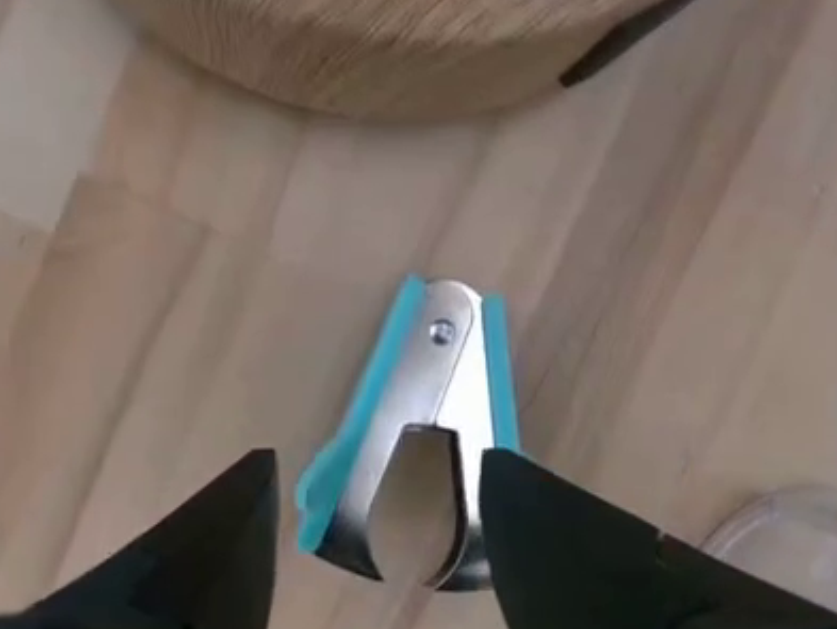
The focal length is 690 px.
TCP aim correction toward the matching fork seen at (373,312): No matching fork visible.
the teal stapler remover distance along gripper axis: 0.024 meters.
